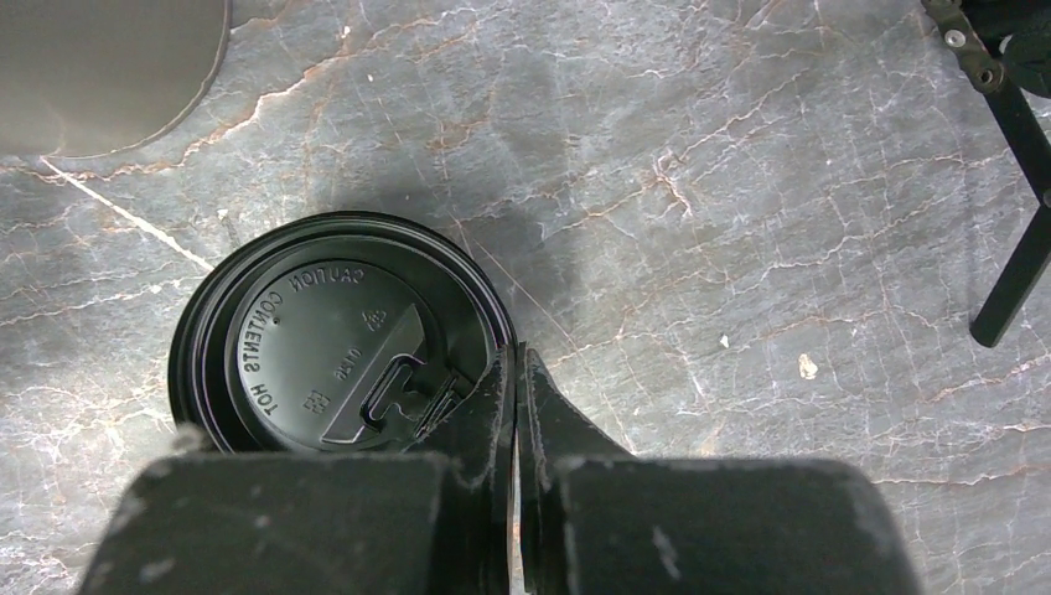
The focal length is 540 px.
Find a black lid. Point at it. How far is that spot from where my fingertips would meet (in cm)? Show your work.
Where the fingertips would meet: at (517, 359), depth: about 15.0 cm
Black lid: at (345, 325), depth: about 15.2 cm
Forward = object depth - fingertip depth = 15.2 - 15.0 = 0.2 cm
Right of the fingertips: about -4.9 cm
Down from the fingertips: about -0.9 cm
Total distance = sqrt(forward^2 + right^2 + down^2) = sqrt(0.2^2 + (-4.9)^2 + (-0.9)^2) = 5.0 cm
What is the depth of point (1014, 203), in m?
0.18
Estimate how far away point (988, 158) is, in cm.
18.1
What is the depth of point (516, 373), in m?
0.12
